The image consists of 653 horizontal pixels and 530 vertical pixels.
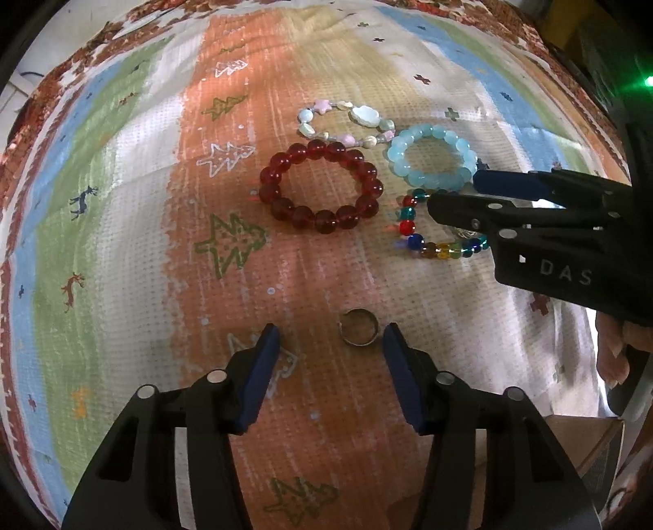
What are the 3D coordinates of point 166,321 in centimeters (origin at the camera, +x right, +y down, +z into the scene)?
(-8.9, 2.8, 11.2)

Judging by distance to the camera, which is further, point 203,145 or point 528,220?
point 203,145

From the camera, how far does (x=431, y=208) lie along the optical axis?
0.430 feet

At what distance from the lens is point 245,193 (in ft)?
0.463

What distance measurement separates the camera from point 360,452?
10.3 cm

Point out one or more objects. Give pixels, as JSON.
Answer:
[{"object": "small metal ring", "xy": [359, 327]}]

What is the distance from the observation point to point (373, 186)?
0.467ft

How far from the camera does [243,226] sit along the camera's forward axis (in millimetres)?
135

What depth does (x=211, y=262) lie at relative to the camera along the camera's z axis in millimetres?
126

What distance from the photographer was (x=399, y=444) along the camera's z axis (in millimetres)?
105

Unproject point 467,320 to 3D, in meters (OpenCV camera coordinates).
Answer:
(0.078, 0.030, 0.127)

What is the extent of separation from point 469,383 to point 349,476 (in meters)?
0.084

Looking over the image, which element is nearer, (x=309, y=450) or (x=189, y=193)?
(x=309, y=450)

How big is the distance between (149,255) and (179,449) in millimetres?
114

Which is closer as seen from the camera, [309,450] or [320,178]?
[309,450]

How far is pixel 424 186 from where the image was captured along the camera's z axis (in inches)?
5.92

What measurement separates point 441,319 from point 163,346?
15.2 centimetres

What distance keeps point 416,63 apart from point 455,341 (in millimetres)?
282
